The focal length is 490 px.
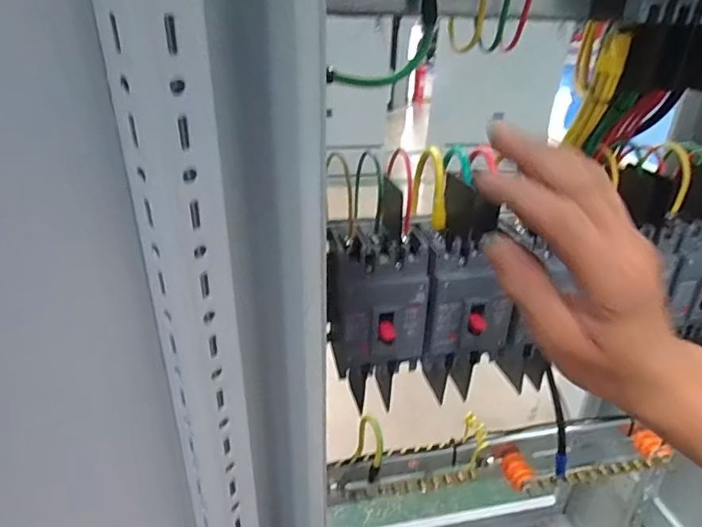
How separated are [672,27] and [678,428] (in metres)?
0.285

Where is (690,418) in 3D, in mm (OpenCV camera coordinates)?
(187, 86, 271)

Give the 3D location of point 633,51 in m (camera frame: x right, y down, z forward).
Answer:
(0.218, -0.164, 0.379)

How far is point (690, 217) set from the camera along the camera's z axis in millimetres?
467

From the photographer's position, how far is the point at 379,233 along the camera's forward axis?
0.426 m

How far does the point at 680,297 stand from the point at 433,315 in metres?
0.251

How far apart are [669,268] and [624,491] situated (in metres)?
0.562

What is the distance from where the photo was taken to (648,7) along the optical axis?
349mm

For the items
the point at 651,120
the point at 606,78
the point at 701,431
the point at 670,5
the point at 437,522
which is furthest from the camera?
the point at 437,522

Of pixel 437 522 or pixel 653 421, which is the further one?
pixel 437 522

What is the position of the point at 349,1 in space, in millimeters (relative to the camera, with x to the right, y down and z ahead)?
(-2, -202, 377)

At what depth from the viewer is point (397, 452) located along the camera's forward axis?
603mm

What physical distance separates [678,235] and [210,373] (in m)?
0.450

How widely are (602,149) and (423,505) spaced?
82.0 centimetres

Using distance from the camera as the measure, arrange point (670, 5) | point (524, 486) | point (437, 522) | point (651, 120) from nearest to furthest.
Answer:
point (670, 5) < point (651, 120) < point (524, 486) < point (437, 522)

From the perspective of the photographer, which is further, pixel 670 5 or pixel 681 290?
pixel 681 290

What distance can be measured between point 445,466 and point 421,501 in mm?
457

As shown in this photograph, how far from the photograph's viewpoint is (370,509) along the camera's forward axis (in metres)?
1.003

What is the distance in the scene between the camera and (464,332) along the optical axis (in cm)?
43.3

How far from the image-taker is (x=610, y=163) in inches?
17.94

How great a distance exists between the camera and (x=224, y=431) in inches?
7.66

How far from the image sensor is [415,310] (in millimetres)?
418

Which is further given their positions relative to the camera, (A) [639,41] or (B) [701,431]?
(A) [639,41]
